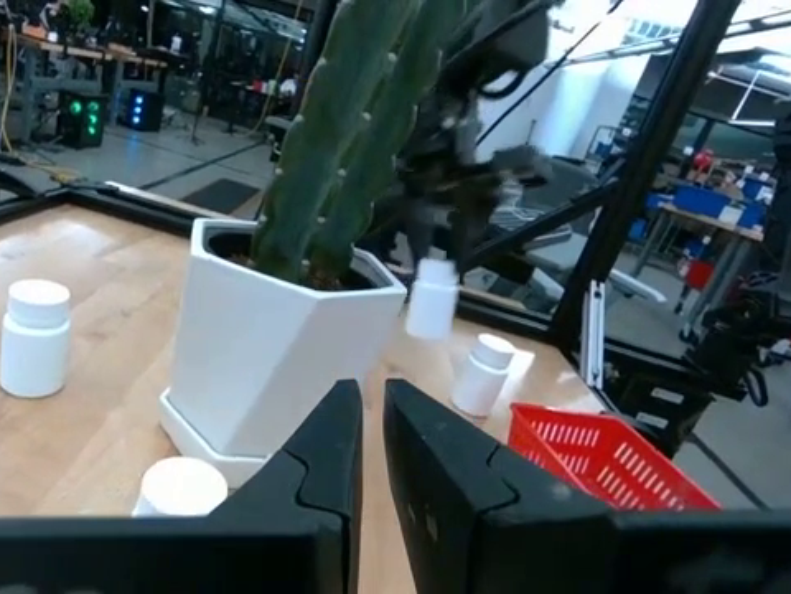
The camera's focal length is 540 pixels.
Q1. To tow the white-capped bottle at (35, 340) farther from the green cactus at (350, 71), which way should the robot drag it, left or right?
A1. left

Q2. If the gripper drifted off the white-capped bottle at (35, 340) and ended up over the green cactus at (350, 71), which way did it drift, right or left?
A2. right

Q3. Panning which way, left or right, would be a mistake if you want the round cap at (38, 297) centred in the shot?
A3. right

